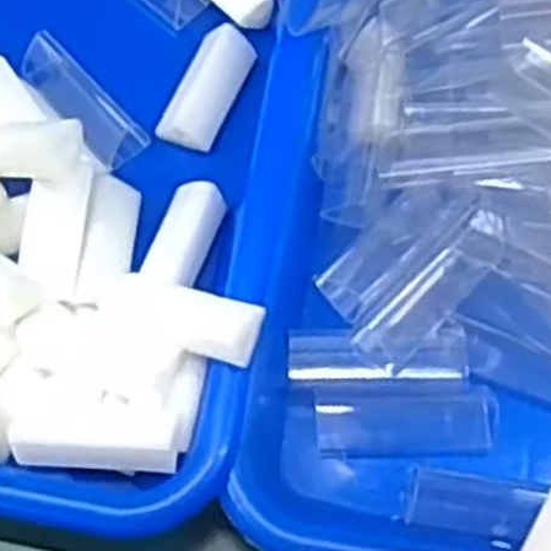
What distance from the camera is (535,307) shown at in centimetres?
31.3

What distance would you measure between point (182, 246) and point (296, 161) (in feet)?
0.154

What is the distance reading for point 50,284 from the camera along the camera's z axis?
297mm

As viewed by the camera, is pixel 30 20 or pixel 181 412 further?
pixel 30 20

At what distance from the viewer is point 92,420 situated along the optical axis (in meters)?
0.276

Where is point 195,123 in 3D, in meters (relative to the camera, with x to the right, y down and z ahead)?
(-0.028, -0.053, 0.332)

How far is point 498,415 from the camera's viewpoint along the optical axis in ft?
0.991

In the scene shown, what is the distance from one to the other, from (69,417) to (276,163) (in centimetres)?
10.5

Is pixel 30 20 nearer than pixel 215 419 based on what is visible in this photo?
No

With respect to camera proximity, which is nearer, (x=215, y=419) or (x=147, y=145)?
(x=215, y=419)

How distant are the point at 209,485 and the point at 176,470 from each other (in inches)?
0.42

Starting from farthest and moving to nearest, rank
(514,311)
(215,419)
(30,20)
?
(30,20) → (514,311) → (215,419)

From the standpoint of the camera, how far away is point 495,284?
0.315 m

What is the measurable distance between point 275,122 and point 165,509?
0.430 feet

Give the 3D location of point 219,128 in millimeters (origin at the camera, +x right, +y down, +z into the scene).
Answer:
(-20, -52, 336)

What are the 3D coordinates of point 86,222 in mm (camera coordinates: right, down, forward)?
(-61, -17, 305)

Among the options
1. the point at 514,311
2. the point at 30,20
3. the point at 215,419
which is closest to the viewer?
the point at 215,419

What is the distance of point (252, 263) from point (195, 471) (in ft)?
0.218

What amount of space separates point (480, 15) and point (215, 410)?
0.528 feet

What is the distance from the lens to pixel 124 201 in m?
0.320

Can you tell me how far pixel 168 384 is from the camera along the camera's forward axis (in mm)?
280

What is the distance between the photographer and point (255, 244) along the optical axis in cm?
30.1

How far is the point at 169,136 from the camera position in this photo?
33.1cm
